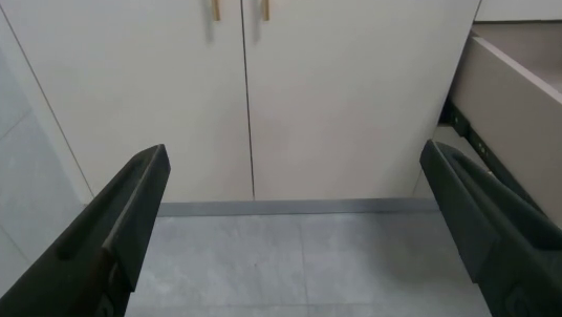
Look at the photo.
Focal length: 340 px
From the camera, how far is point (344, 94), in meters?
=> ~0.675 meters
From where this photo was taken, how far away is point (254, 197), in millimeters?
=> ~851 millimeters
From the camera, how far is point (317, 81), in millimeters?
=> ~654 millimeters
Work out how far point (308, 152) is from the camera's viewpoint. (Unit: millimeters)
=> ~767 millimeters
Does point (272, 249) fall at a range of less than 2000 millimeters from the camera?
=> yes
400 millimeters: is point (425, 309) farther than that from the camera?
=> yes
